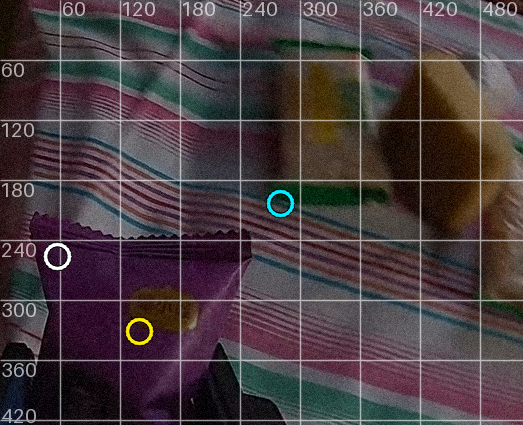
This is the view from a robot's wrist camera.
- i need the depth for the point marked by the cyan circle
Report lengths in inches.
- 10.1in
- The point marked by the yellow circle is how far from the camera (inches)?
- 3.8in
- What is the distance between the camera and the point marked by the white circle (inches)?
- 4.2in
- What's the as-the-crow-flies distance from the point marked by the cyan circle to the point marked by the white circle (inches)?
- 6.4in
